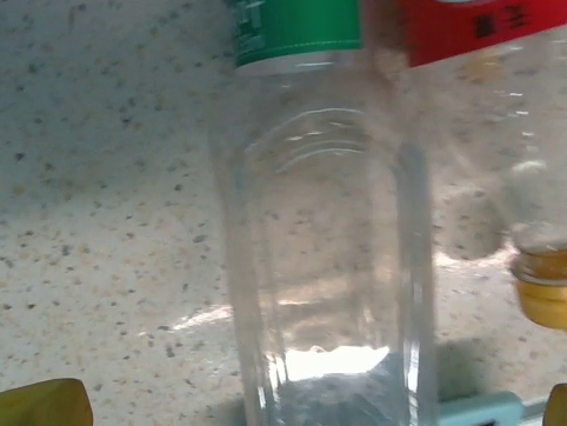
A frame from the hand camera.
Give an estimate of the distance between the plastic bottles @ [326, 310] and the tabletop @ [74, 191]. Answer in inches. -> 4.0 inches
Give an estimate of the distance between the spot at pixel [200, 95] and the yellow-capped bottle @ [555, 157]. Answer in inches. -> 5.3 inches
Give an estimate of the distance between the green-labelled bottle @ [326, 274] and the spot at pixel [517, 211]. Answer in inches. -> 2.8 inches
Give an estimate of the distance between the spot at pixel [74, 217] and the spot at pixel [508, 318]. Answer in inches. -> 6.8 inches
Give an estimate of the distance between the spot at pixel [17, 218] and the spot at pixel [495, 118]. Answer in inches. -> 6.9 inches
How far is the green-labelled bottle @ [326, 274] from where the picture was taken? Answer in inches. -> 6.8 inches
